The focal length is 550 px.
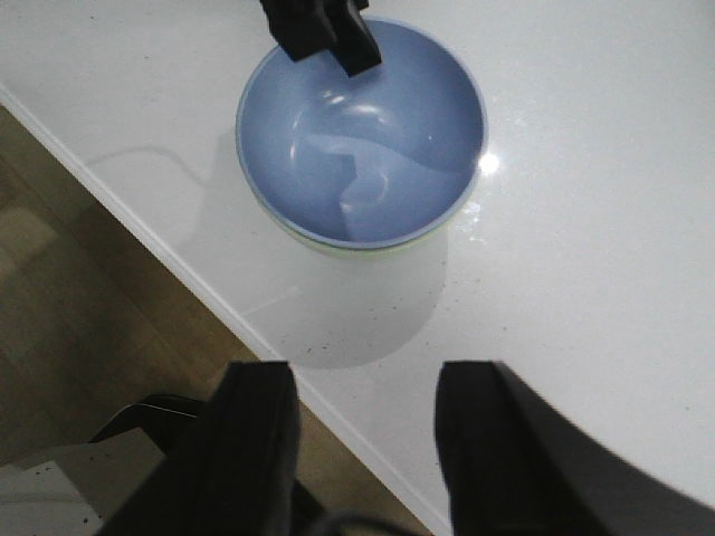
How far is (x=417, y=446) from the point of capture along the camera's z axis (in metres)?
0.303

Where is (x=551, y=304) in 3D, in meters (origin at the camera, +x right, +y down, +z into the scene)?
(0.118, 0.030, 0.331)

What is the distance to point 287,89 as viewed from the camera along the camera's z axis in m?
0.321

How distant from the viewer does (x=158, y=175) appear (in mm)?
373

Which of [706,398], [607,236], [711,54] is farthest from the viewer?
[711,54]

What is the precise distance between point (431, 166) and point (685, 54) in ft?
0.726

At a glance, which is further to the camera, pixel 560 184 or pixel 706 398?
pixel 560 184

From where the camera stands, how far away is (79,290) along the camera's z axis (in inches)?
49.72

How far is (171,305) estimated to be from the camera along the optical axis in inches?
48.69

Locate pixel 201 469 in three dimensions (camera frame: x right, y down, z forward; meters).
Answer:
(-0.021, 0.030, 0.077)

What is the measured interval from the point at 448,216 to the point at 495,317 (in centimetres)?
8.3

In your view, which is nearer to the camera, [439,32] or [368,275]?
[368,275]

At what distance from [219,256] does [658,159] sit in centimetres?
29.4

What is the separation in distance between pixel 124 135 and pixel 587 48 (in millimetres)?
337

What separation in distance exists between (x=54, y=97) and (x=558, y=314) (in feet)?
1.231

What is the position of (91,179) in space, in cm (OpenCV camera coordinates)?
(-17.8, -5.1, 37.5)

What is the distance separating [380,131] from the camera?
350 mm

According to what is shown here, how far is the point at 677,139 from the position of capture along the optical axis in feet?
1.222

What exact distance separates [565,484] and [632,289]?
29.9cm

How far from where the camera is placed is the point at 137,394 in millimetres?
1170

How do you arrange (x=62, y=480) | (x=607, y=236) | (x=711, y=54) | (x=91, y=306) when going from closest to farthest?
(x=607, y=236)
(x=711, y=54)
(x=62, y=480)
(x=91, y=306)

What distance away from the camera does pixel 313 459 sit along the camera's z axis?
1065 mm
